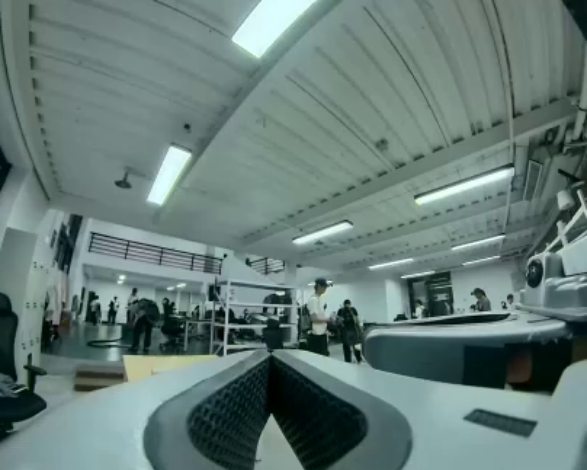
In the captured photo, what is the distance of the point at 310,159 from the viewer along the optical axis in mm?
2357

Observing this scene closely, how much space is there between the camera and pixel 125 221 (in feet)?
10.202

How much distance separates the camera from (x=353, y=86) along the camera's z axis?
1.542 metres

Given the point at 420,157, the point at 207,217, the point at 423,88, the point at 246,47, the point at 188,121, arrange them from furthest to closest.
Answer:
the point at 207,217 > the point at 420,157 > the point at 188,121 > the point at 423,88 > the point at 246,47

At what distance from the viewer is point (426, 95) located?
156.2 centimetres

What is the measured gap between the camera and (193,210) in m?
3.349

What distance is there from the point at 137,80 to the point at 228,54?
2.462 feet

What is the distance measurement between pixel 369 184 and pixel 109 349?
530.4 cm

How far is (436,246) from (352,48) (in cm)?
534.7

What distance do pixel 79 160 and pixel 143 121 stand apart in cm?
124.3

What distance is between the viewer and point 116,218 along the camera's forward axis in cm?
300.8

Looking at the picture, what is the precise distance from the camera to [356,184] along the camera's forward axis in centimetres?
282.3

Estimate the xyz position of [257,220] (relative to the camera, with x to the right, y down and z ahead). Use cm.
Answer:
(-61.7, -25.7, 378.6)

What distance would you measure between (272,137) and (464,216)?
3.566m

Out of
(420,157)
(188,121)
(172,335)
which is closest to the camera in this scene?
(188,121)

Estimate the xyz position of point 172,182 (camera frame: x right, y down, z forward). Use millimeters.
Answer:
(-1220, -546, 1999)

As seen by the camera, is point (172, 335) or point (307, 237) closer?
point (307, 237)

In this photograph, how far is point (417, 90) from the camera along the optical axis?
153.3cm

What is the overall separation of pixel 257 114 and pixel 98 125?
1574 mm

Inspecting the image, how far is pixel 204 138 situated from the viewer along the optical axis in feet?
6.349

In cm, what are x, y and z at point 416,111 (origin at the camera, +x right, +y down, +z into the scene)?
(111.3, -109.8, 173.2)

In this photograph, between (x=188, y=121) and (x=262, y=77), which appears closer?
(x=262, y=77)

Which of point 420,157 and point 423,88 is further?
point 420,157
